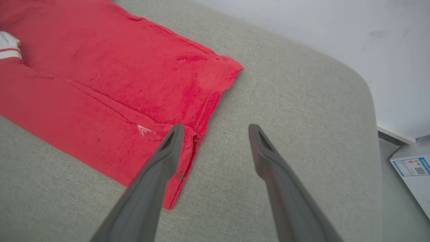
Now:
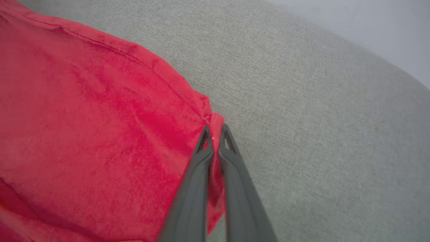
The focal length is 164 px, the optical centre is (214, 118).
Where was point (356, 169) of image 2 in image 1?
[293, 119]
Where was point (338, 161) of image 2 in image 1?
[280, 115]
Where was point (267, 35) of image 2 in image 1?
[228, 38]
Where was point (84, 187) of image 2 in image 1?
[110, 139]
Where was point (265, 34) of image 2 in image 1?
[227, 38]
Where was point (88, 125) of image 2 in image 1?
[109, 101]
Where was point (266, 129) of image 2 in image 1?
[230, 97]
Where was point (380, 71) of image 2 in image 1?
[311, 57]
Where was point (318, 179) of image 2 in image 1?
[267, 125]
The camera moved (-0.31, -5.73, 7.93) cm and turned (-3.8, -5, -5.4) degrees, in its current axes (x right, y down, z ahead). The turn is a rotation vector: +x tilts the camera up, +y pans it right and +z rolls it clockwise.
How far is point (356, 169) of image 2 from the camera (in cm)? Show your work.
Same point in image 1: (293, 119)
Lens distortion: too large to triangulate
Depth by eye ≈ 16.9 cm
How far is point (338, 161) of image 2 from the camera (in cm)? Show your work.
Same point in image 1: (280, 115)
Lens distortion: small
With the camera's turn undone = (280, 115) rotated by (3.8, 5, 5.4) degrees = (298, 111)
Parallax in y = 111 - 161 = -50 px
Pixels from centre = 111 - 118 = -7 px
Depth = (focal length * move down - pixels from centre * move ahead) / parallax = (164 * (-5.73) - (-7) * 7.93) / (-50) = (-939.72 - (-55.51)) / (-50) = -884.21 / (-50) = 17.7 cm
